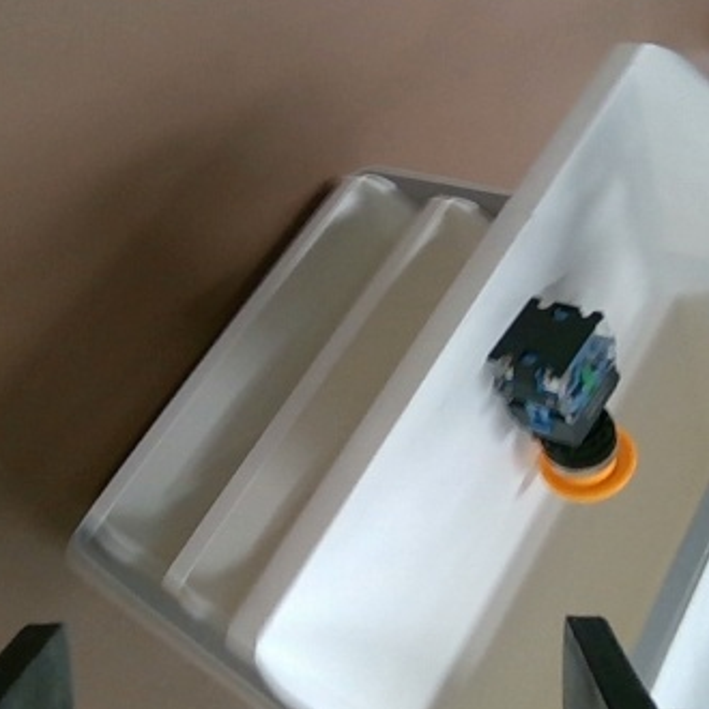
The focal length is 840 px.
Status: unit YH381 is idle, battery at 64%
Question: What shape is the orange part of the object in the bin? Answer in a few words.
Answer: A round ring

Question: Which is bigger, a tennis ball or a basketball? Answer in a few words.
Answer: A basketball is bigger

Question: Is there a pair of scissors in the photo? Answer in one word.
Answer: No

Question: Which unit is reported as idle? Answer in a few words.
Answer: Unit YH381

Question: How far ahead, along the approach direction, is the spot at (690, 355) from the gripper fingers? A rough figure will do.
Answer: roughly 22 cm

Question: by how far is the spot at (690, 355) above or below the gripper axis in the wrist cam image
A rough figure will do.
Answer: up: 3 cm

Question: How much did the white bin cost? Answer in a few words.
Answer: Can't tell from the photo

